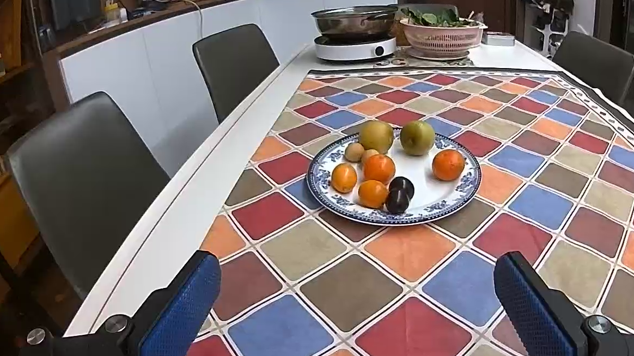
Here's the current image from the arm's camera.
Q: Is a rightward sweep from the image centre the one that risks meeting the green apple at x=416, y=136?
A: yes
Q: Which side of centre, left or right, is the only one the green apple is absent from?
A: left
